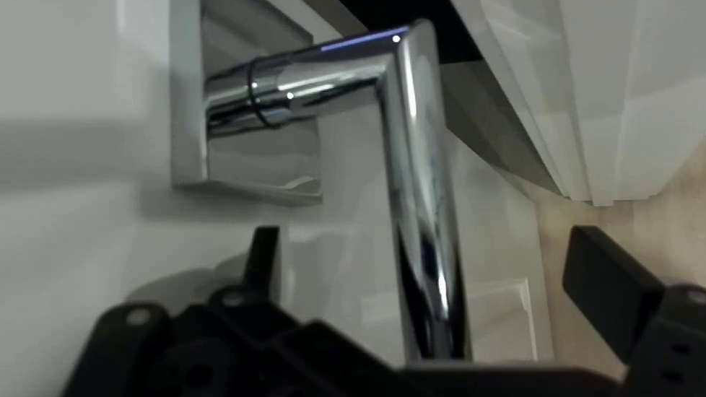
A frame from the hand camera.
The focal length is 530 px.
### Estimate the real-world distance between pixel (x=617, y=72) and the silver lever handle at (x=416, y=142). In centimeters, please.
19.7

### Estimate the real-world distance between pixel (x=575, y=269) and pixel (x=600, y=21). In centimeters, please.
12.3

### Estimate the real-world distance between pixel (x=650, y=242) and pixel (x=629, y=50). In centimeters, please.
78.3

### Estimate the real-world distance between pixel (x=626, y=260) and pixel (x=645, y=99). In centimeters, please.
25.4

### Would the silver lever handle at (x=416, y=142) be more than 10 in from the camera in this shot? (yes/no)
No.

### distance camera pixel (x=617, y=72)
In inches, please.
11.6

